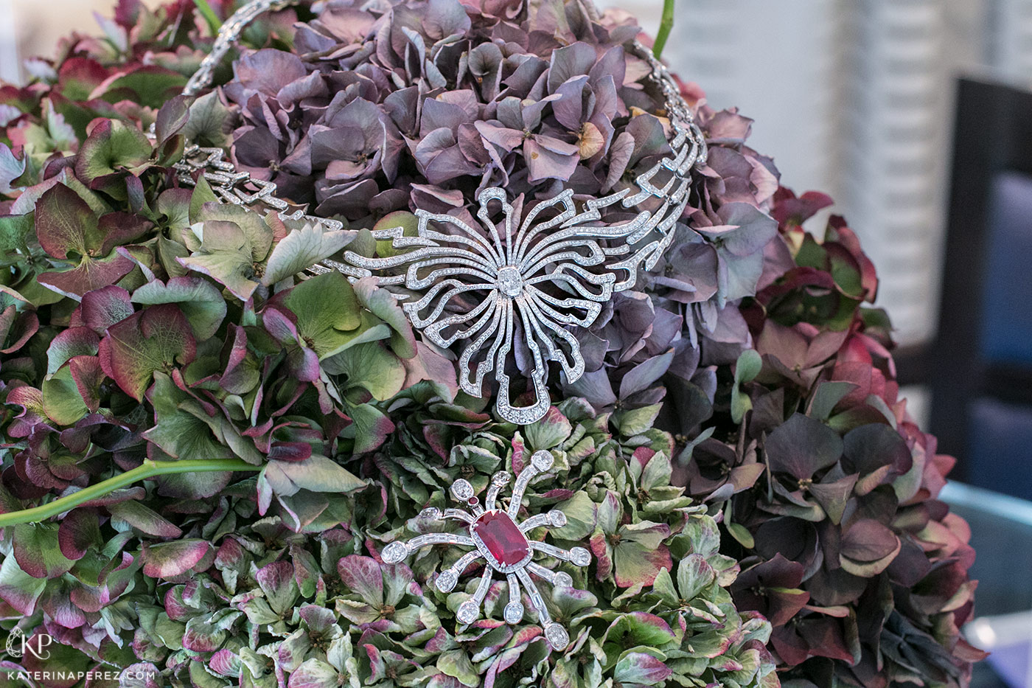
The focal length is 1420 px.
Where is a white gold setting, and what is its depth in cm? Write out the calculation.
Location: (489, 559)
Opposite edges: (431, 507), (567, 633)
Size in pixels = √((567 - 431)² + (633 - 507)²) = 185 px
Real size ≈ 4.7 cm
Depth = focal length · real size / size in pixels = 1420 · 4.7 / 185 = 36.1 cm
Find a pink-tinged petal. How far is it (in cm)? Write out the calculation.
Location: (88, 275)
Opposite edges: (43, 285), (136, 263)
Size in pixels = √((136 - 43)² + (285 - 263)²) = 96 px
Real size ≈ 2.4 cm
Depth = focal length · real size / size in pixels = 1420 · 2.4 / 96 = 35.5 cm
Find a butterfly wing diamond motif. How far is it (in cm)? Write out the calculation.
Location: (519, 282)
Opposite edges: (405, 310), (671, 236)
Size in pixels = √((671 - 405)² + (310 - 236)²) = 276 px
Real size ≈ 7.3 cm
Depth = focal length · real size / size in pixels = 1420 · 7.3 / 276 = 37.6 cm
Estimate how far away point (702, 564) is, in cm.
36.1
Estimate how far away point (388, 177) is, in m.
0.382
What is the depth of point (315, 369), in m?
0.339
